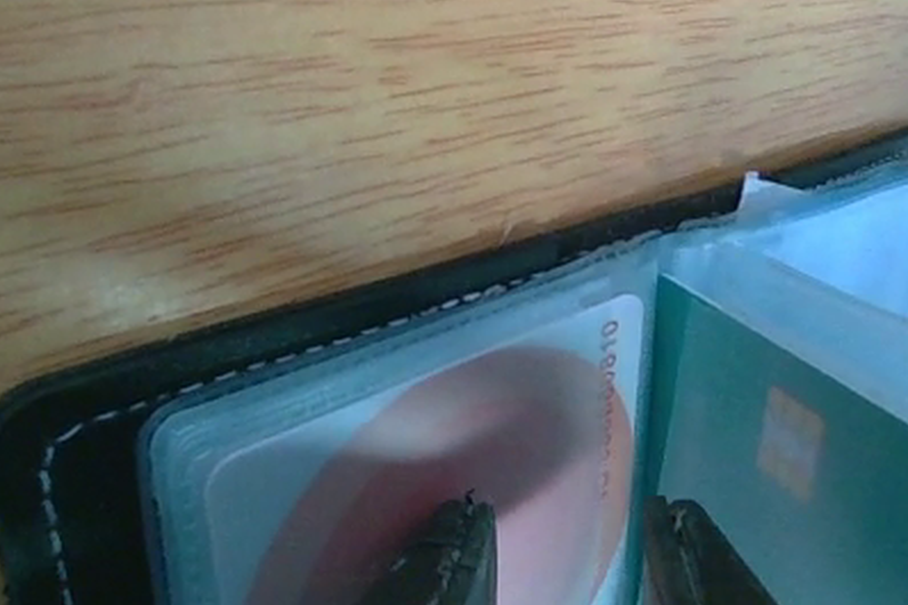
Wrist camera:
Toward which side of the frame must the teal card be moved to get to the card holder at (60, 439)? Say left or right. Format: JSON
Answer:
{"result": "left"}
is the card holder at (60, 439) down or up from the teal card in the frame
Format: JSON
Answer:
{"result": "up"}
